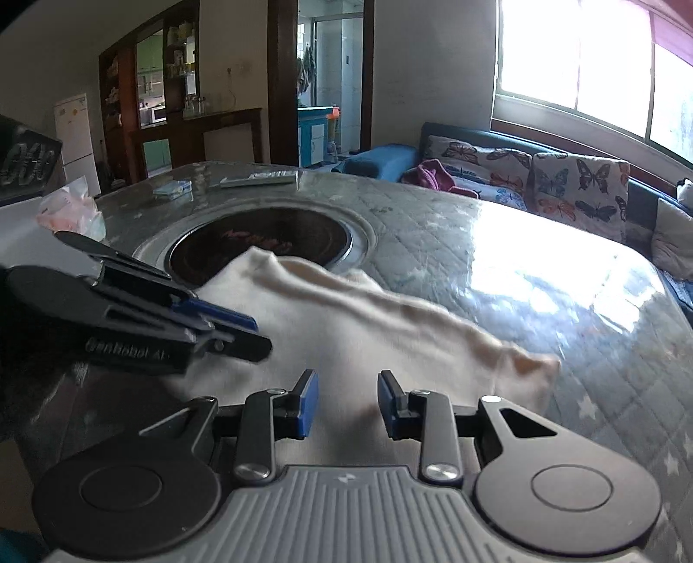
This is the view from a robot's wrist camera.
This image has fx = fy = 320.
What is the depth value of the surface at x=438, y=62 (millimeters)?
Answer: Approximately 1493 millimeters.
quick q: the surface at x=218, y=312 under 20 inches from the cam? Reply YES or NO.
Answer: YES
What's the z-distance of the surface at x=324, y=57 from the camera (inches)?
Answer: Looks like 128.8 inches.
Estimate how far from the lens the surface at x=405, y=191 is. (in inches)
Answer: The camera is 21.9 inches from the surface at x=405, y=191.
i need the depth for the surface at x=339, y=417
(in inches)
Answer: It's roughly 6.3 inches from the lens.
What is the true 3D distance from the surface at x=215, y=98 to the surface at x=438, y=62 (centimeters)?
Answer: Just about 184.9 centimeters.
